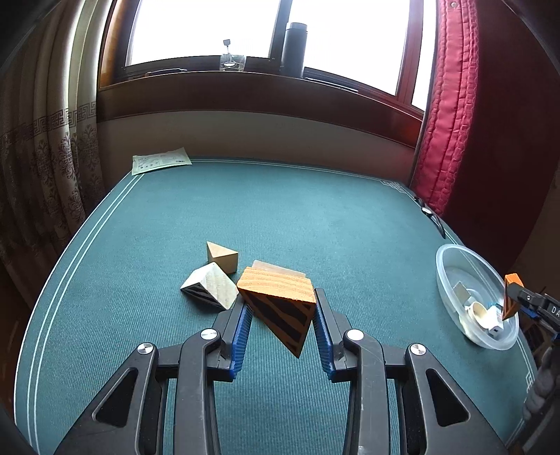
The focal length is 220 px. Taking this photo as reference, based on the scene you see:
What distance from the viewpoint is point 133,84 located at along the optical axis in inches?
15.17

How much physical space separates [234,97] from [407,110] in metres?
0.637

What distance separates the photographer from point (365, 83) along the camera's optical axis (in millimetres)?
601

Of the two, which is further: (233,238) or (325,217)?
(325,217)

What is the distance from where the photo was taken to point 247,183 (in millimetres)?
420

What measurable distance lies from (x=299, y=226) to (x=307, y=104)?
1.297 ft

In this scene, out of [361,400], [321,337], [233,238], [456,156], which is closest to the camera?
[361,400]

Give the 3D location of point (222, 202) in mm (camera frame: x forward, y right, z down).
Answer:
(353, -98, -59)

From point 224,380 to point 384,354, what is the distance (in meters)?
0.061

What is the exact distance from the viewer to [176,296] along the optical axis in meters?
0.200

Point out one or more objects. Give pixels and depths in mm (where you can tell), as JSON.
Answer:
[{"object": "green counter", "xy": [315, 224], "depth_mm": 346}, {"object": "clear bowl", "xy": [451, 258]}, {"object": "brown block", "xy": [276, 268]}, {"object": "orange wedge", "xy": [278, 305], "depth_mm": 101}, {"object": "pale striped wedge", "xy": [209, 289], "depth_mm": 192}, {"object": "plain wooden wedge", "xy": [221, 257], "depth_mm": 217}]

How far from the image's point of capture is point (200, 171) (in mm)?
437

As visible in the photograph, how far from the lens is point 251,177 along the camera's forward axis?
442 mm

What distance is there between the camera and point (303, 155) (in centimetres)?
59.3

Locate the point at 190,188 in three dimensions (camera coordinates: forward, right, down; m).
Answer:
(0.373, -0.169, -0.091)

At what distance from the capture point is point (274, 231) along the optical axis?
0.312 m

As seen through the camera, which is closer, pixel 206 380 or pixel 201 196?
pixel 206 380

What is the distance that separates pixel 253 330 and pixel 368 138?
636 millimetres
